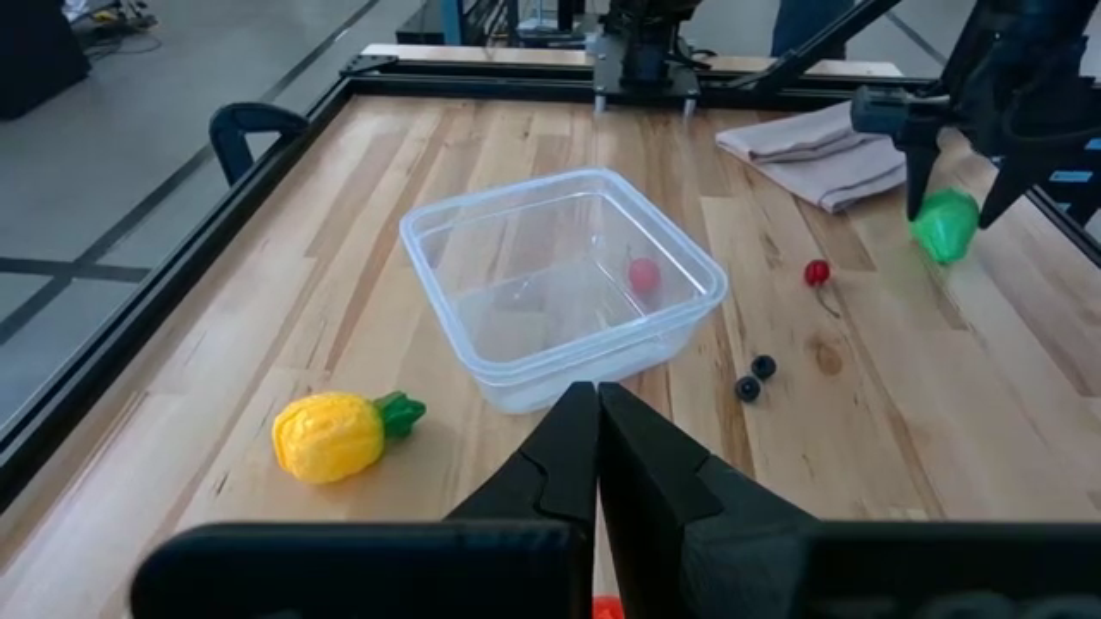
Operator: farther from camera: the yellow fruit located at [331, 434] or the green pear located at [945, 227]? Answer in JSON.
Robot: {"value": "green pear"}
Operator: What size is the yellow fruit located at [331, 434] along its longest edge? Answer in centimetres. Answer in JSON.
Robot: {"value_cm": 7.3}
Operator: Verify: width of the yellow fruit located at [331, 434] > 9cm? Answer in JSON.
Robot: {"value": false}
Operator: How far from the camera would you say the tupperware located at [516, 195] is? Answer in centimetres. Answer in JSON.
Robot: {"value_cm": 41.3}
